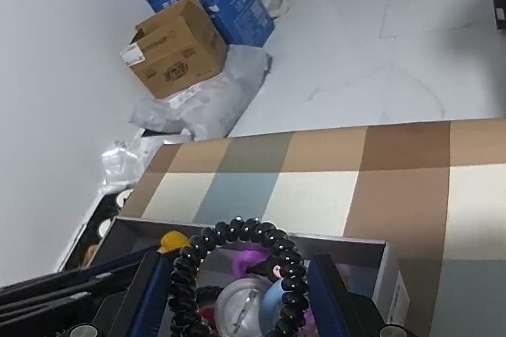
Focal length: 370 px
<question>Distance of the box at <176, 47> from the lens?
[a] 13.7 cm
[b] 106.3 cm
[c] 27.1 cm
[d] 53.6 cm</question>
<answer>[b]</answer>
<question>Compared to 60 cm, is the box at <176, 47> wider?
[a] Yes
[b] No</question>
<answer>[b]</answer>
